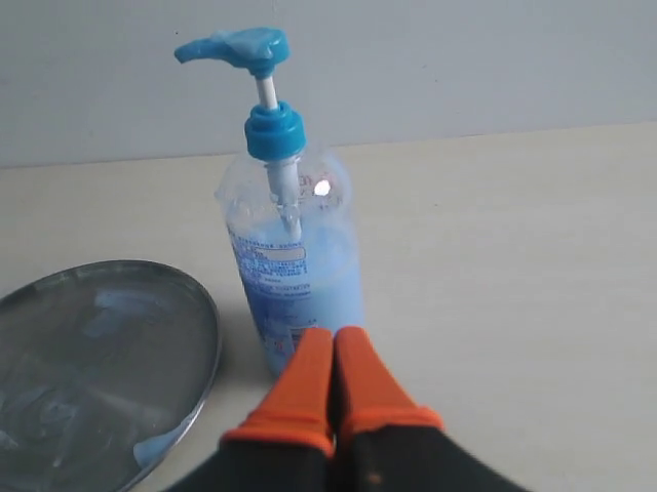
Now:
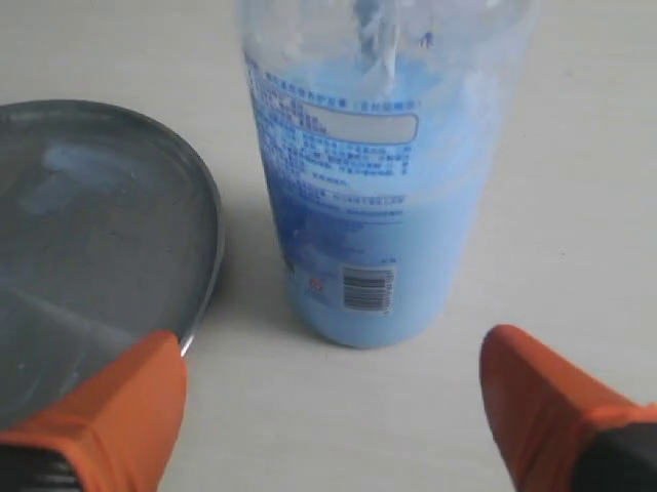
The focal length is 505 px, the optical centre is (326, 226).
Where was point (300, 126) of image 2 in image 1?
[256, 257]
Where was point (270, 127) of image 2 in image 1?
[243, 259]
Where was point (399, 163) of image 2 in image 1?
[302, 268]
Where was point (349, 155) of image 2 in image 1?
[279, 267]
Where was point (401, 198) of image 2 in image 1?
[308, 284]
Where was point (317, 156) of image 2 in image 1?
[265, 270]
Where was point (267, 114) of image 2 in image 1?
[241, 254]
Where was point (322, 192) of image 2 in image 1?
[271, 287]
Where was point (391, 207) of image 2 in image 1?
[304, 290]
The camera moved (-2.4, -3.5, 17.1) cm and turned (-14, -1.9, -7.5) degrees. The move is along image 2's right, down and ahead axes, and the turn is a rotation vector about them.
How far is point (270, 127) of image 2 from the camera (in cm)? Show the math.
Same point in image 1: (243, 259)
Lens distortion: small
With the camera's turn undone = (243, 259) rotated by (14, 1.9, 7.5) degrees = (263, 125)
Parallax in x = 263 - 270 = -7 px, too small to triangulate
Depth by eye ≈ 15.4 cm
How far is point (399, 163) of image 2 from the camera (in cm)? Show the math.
Same point in image 1: (302, 268)
Lens distortion: small
With the camera's turn undone = (302, 268) rotated by (14, 1.9, 7.5) degrees = (321, 142)
Parallax in x = 321 - 399 = -78 px
Pixels from centre = 321 - 326 = -5 px
Depth = (focal length × move right - pixels from centre × move ahead) / parallax = (505 × (-2.4) - (-5) × 17.1) / (-78) = (-1212 - (-85.5)) / (-78) = -1126.5 / (-78) = 14.4 cm
